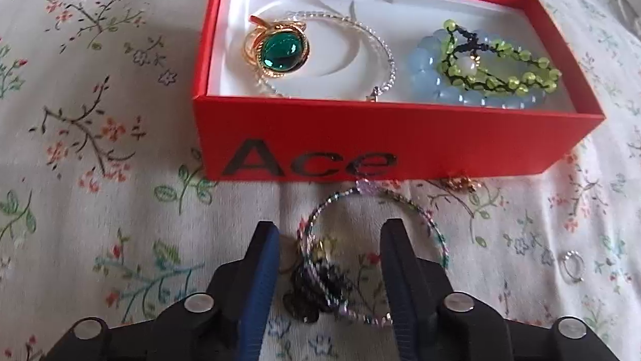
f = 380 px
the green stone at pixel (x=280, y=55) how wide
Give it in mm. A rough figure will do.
16 millimeters
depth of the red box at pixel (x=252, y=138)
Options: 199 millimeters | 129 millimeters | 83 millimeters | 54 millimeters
129 millimeters
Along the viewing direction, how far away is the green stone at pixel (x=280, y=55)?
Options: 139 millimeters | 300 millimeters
139 millimeters
